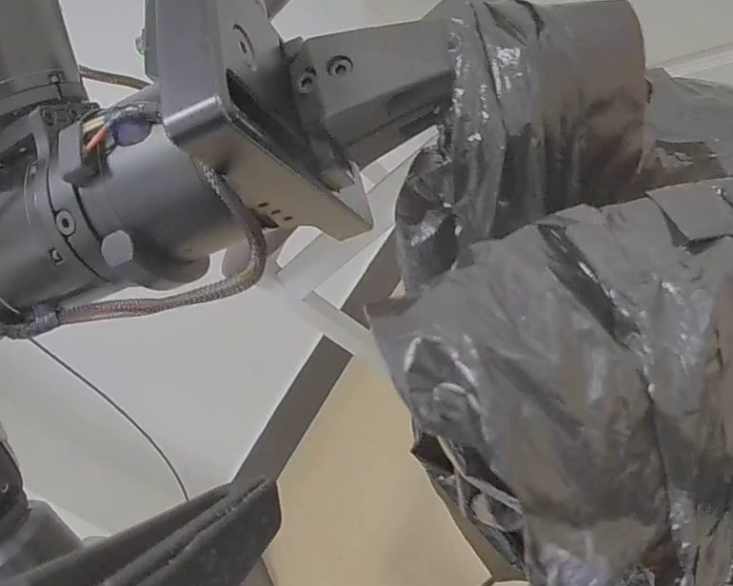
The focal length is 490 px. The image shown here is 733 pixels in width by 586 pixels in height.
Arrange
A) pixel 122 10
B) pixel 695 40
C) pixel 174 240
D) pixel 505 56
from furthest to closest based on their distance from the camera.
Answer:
pixel 122 10 → pixel 695 40 → pixel 174 240 → pixel 505 56

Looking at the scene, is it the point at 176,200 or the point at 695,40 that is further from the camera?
the point at 695,40

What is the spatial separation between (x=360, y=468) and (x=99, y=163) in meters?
0.888

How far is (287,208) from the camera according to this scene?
0.435 ft

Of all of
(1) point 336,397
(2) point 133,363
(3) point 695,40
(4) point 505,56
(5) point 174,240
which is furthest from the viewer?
(1) point 336,397

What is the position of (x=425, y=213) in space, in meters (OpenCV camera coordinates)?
(0.015, -0.021, 0.127)

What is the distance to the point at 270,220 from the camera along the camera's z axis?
0.137 meters

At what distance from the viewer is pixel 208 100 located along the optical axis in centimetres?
9.1

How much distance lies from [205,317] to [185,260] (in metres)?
0.987

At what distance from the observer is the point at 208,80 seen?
0.302 feet

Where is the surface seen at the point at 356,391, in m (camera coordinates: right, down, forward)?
(-0.025, 0.220, 1.120)

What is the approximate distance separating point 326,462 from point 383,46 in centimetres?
102.1

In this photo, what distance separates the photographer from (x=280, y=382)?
117.3cm

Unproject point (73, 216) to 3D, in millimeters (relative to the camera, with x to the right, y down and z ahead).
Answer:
(-85, -20, 135)

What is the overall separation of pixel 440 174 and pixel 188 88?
64 millimetres

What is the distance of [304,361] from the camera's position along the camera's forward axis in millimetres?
1195

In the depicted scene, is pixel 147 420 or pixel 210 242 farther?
pixel 147 420

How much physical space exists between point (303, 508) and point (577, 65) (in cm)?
105.2

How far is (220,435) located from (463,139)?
1126mm

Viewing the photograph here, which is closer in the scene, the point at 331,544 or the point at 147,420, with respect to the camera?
the point at 331,544

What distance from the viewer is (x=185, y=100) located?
0.305 feet

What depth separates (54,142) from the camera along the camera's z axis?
14.4 centimetres

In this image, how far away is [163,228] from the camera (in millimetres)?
138
